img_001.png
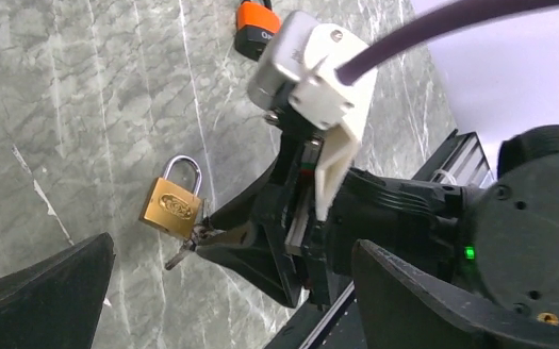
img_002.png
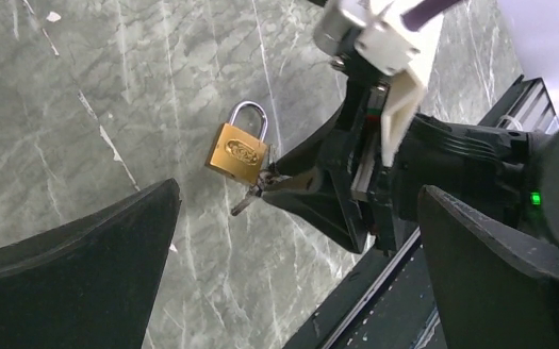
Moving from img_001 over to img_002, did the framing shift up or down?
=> down
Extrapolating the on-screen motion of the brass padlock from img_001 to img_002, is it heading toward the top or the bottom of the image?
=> the top
